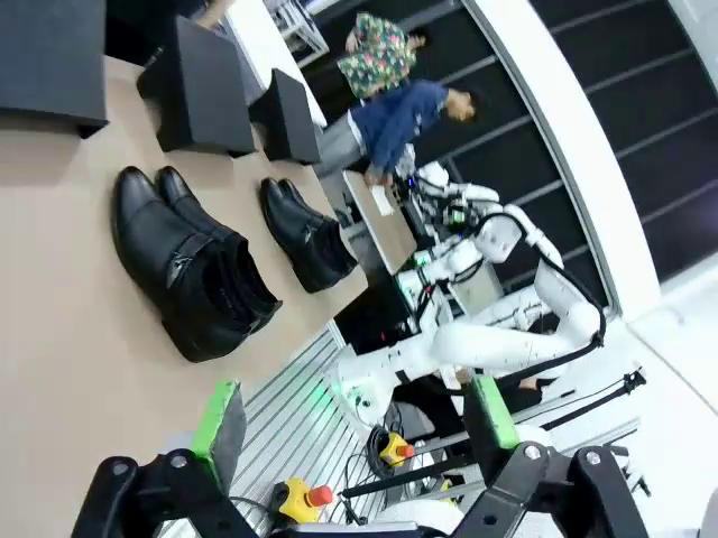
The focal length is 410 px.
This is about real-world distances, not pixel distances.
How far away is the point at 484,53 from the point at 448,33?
1.721ft

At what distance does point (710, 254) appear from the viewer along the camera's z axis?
12.249ft

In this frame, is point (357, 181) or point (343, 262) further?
point (357, 181)

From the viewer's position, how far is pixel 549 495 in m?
0.098

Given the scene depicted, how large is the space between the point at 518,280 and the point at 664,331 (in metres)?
1.878

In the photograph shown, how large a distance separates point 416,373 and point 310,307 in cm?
38.4

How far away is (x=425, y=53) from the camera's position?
458.0 cm

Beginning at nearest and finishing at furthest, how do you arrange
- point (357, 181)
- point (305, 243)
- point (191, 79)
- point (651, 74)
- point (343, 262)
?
1. point (191, 79)
2. point (305, 243)
3. point (343, 262)
4. point (357, 181)
5. point (651, 74)

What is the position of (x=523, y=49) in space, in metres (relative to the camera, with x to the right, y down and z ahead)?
(1.936, -2.650, 3.997)

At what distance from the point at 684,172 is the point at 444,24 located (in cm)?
351.7

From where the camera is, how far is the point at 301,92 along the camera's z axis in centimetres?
110.7

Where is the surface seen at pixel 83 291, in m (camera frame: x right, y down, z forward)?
(-0.294, 0.018, 0.366)

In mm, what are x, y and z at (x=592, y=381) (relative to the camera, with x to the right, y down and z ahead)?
(2324, 1054, 3479)

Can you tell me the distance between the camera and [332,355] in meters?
1.142

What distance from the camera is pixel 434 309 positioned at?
268.9cm

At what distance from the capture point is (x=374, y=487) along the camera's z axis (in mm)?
763

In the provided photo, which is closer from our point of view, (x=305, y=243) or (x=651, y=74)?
(x=305, y=243)

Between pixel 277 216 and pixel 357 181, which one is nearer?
pixel 277 216

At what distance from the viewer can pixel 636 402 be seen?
2800mm

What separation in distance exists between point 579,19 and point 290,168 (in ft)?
15.324

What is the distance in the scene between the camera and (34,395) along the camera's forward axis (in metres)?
0.268

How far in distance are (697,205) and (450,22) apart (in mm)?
3856

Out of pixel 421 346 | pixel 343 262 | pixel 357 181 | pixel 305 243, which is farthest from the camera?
pixel 357 181
